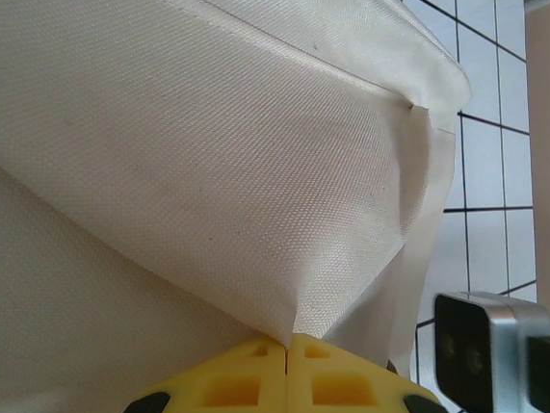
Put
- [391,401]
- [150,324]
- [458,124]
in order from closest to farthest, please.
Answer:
1. [391,401]
2. [150,324]
3. [458,124]

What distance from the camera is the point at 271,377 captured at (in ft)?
0.226

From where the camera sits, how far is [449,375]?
0.152m

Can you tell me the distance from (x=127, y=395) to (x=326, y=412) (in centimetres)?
7.3

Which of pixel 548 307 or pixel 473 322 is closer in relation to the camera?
pixel 473 322

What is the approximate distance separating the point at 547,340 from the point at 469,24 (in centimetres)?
40.5

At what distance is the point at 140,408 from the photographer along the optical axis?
6.0 centimetres

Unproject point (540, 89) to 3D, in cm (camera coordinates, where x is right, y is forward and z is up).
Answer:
(38.7, 54.4, 17.1)

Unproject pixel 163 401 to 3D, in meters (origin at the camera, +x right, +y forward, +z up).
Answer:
(-0.018, 0.062, -0.032)

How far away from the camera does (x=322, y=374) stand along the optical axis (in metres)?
0.071

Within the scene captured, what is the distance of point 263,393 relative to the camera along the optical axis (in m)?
0.066

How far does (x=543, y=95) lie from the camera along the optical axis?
54.1cm

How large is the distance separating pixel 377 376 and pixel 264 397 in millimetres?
21

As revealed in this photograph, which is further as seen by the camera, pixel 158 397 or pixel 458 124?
pixel 458 124

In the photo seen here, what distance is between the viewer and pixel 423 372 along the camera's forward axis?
33.1 cm

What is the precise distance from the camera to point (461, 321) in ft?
0.477

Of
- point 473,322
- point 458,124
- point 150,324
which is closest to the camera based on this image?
point 150,324

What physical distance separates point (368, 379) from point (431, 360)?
12.45 inches

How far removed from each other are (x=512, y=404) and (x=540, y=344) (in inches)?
0.89

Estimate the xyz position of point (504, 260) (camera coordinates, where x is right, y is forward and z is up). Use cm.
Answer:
(27.4, 44.6, -6.4)

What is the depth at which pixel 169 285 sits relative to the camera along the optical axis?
0.113 meters

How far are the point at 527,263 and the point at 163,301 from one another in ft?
1.731

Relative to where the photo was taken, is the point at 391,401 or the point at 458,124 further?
the point at 458,124
